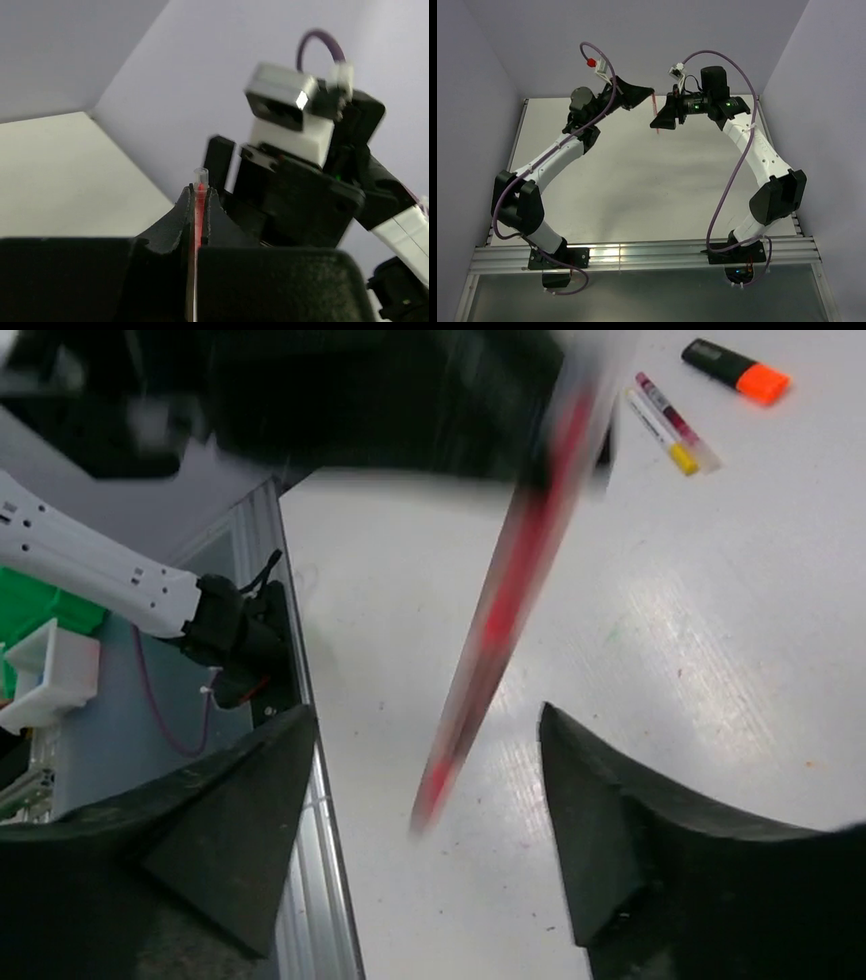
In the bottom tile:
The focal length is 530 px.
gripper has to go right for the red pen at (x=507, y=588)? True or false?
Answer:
true
